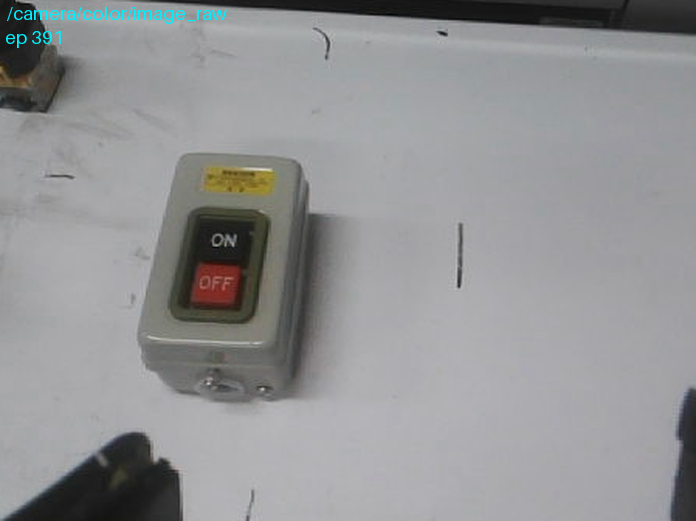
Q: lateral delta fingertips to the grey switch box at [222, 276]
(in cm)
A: left 7.8 cm
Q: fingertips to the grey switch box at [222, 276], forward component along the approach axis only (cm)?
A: 18.8 cm
